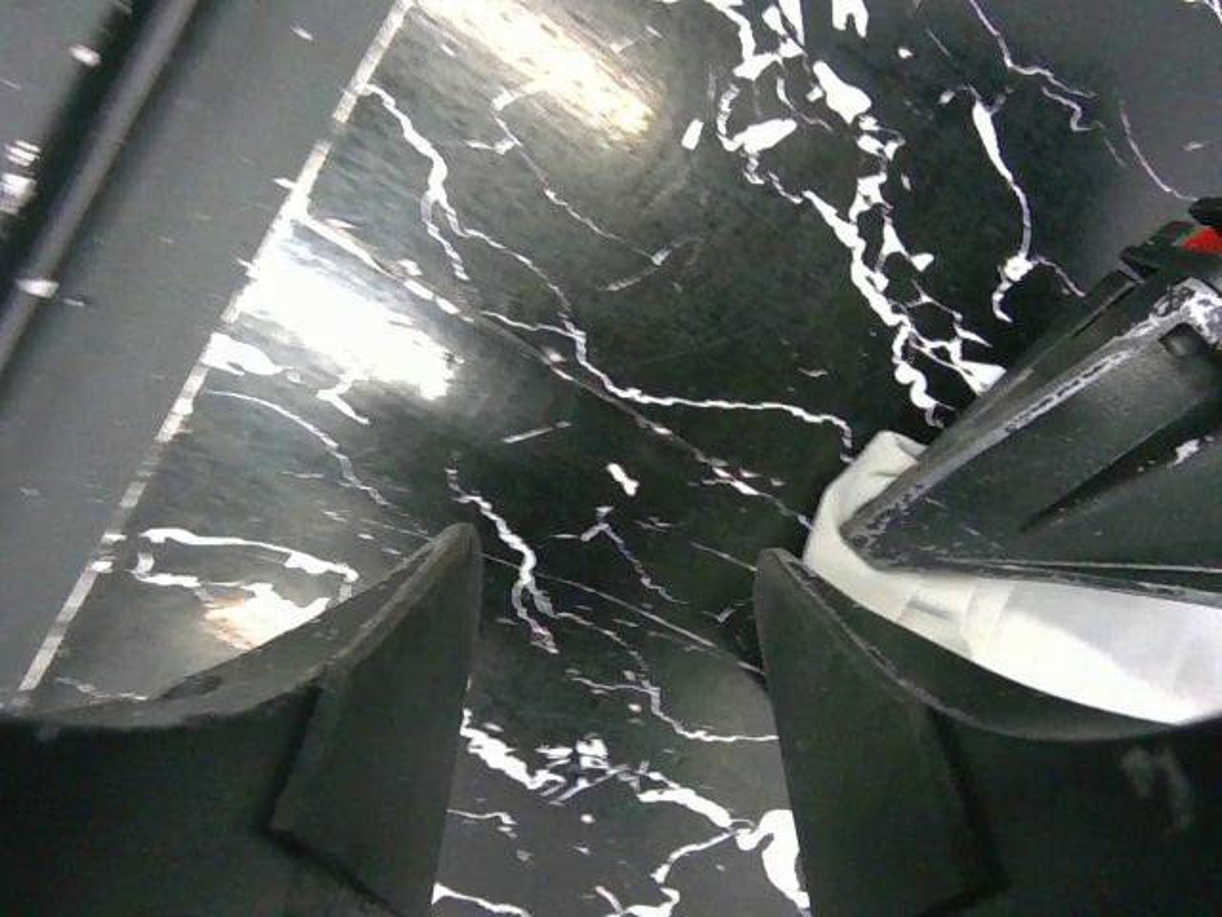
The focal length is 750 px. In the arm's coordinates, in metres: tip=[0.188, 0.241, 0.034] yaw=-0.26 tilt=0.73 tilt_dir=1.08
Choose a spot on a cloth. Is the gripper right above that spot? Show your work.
Cloth: pixel (955, 619)
Spot straight below the gripper: (588, 531)
Error right in the image ≈ 0.088 m
Error up in the image ≈ -0.024 m
Image right, in the arm's axes = (cos(yaw), sin(yaw)) = (cos(-0.26), sin(-0.26)) = (0.966, -0.257)
Image up, in the arm's axes = (-sin(yaw), cos(yaw)) = (0.257, 0.966)
Move = error right × image right + error up × image up = 0.088 × (0.966, -0.257) + (-0.024) × (0.257, 0.966) = (0.079, -0.046) m
New position = tip + move = (0.188, 0.241) + (0.079, -0.046) = (0.267, 0.195) m
Length of the move = √(0.079² + (-0.046)²) = 0.091 m
Lined up (within 0.02 m)? 0.091 ≥ 0.02, so no
